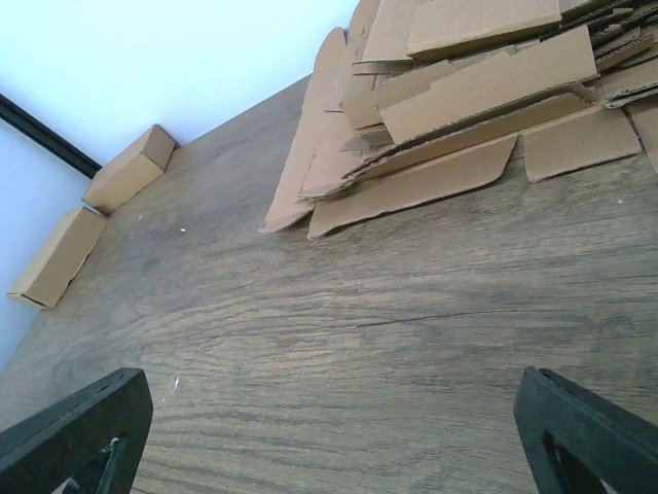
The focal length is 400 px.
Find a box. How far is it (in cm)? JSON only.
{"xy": [39, 287], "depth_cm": 65.6}
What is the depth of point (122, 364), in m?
0.432
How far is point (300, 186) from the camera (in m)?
0.406
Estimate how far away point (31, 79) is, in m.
0.717
